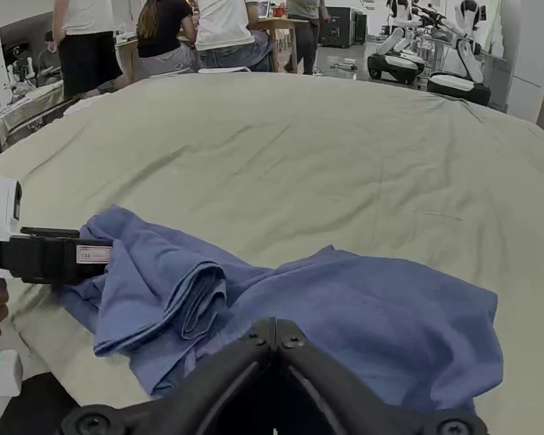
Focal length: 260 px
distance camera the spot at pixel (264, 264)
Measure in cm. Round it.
25 cm.
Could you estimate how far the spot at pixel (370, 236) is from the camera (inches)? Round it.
11 in.
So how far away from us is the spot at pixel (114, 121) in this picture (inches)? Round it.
25 in.
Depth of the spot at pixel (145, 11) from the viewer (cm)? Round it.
119 cm.
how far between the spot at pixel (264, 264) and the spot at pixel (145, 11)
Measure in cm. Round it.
183 cm.
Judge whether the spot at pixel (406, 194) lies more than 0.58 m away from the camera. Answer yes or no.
No.
